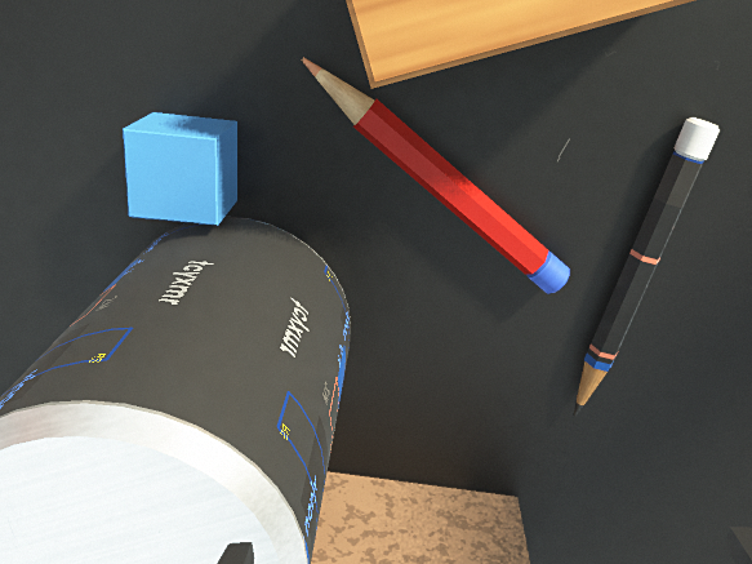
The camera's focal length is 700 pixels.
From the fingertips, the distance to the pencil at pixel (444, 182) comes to 4.5in.
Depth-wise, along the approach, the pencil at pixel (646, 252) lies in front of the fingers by 4.3in.
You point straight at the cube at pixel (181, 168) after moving 3.0in to the left and 1.7in up.
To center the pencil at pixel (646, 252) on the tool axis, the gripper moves 2.3in to the right and 0.5in up.
